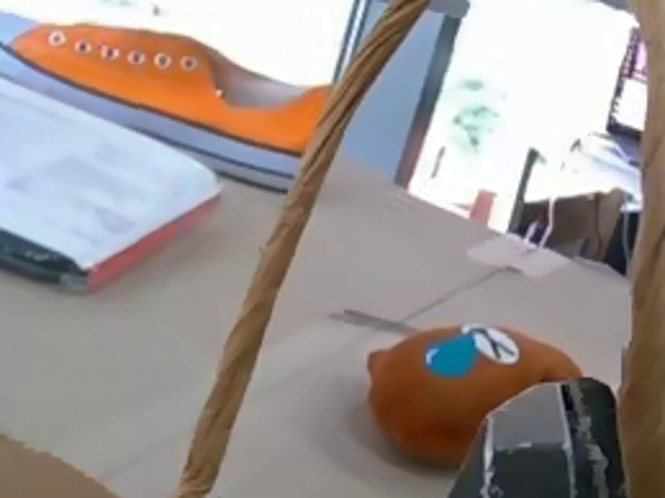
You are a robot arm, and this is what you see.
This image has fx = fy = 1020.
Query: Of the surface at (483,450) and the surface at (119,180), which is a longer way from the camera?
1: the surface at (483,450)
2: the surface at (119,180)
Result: 2
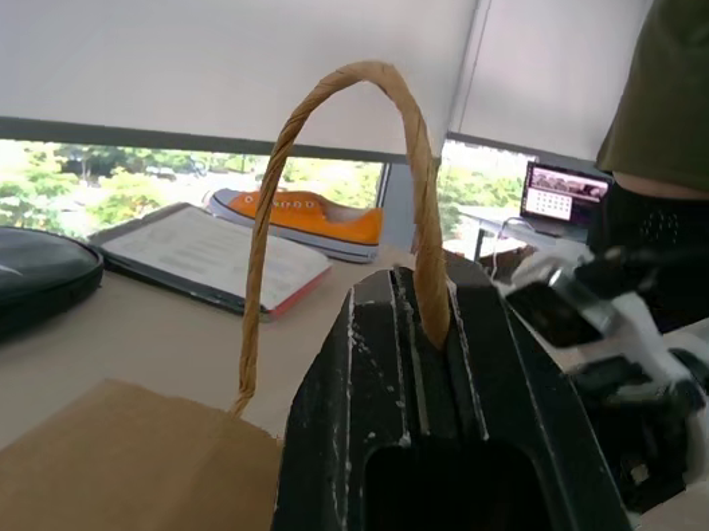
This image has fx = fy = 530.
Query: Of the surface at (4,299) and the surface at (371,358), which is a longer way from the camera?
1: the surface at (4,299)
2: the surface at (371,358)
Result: 1
